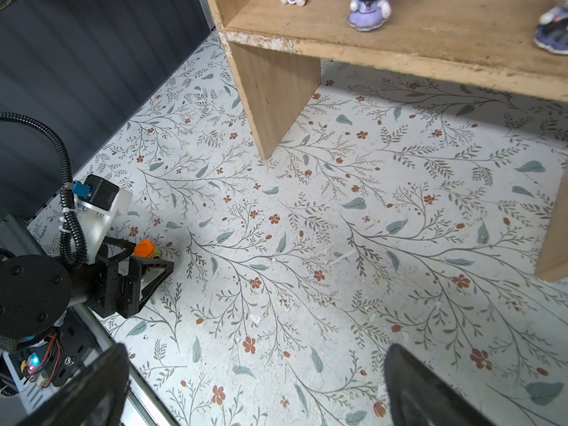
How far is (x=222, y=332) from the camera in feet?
1.11

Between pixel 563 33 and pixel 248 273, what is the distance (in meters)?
0.35

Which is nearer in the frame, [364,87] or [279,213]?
[279,213]

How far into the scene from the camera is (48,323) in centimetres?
18.7

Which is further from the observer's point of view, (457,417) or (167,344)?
(167,344)

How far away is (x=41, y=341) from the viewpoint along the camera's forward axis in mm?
354

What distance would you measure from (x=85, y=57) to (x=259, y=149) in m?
0.47

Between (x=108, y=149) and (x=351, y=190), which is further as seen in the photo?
(x=108, y=149)

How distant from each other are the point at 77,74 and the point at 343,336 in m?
0.71

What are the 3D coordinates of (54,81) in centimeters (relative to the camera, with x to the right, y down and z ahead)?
(-49.2, -26.3, 49.7)

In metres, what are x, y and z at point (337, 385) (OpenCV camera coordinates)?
(0.058, 0.181, 0.298)

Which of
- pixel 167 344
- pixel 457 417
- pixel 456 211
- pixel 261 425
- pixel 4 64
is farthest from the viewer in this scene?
pixel 4 64

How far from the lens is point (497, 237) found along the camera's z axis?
1.129ft

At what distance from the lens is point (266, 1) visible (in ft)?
0.91

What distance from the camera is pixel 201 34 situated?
0.75 m

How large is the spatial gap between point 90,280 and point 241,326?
191 millimetres

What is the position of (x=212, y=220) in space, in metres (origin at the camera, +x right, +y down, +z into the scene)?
(-0.122, 0.012, 0.419)

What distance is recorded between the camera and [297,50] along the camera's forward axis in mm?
243

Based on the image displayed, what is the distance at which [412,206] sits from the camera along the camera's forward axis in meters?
0.38

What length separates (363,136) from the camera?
0.45 meters

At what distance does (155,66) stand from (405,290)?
29.92 inches

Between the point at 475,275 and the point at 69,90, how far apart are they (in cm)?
79.9

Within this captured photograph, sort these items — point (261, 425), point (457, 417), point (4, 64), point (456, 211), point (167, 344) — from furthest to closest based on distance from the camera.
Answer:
point (4, 64), point (456, 211), point (167, 344), point (261, 425), point (457, 417)
